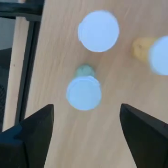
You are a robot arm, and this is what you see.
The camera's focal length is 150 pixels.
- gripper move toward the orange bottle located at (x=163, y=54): 5 cm right, 4 cm up and 1 cm forward
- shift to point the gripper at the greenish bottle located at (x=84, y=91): 0 cm left and 1 cm up
